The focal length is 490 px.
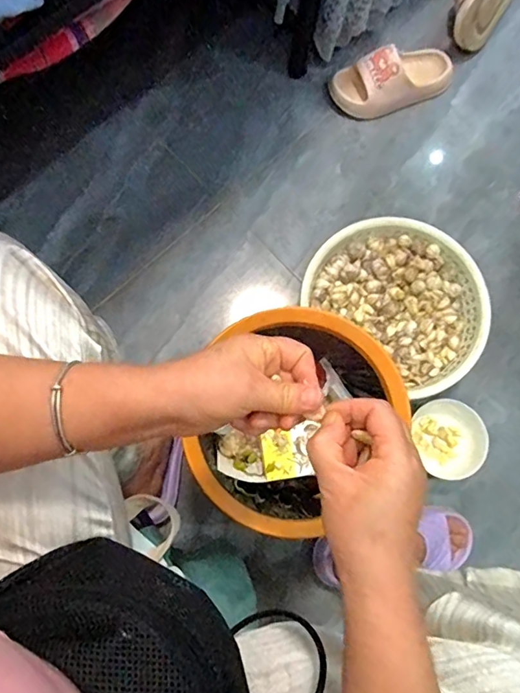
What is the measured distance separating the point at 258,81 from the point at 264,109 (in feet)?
0.200

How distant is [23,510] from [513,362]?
0.799 m

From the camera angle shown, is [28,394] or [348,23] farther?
[348,23]

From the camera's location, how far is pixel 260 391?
1.118 feet

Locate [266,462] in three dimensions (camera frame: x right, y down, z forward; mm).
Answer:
(8, 153, 644)

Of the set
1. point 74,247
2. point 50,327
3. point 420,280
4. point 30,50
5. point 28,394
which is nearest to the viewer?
point 28,394

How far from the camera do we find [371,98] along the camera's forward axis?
3.095 feet

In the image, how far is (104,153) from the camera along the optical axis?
0.938 meters

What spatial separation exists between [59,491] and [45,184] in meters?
0.706

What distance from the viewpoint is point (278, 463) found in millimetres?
642

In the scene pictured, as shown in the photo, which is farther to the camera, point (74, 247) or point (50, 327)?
point (74, 247)

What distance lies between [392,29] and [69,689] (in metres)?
1.166

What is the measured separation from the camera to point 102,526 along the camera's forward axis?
443 mm

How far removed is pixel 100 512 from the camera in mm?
440

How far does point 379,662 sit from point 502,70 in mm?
1105

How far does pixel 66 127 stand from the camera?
37.28 inches

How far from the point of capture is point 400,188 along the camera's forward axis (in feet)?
3.092

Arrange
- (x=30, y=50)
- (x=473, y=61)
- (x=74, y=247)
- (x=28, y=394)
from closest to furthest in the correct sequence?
(x=28, y=394), (x=30, y=50), (x=74, y=247), (x=473, y=61)

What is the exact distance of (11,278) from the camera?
39.3cm

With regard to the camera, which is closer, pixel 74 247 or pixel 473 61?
pixel 74 247

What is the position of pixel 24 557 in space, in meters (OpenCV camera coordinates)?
(-0.195, 0.175, 0.396)

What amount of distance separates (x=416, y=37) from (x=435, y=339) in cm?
66.6

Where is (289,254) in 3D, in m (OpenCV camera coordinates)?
(0.052, -0.166, 0.906)
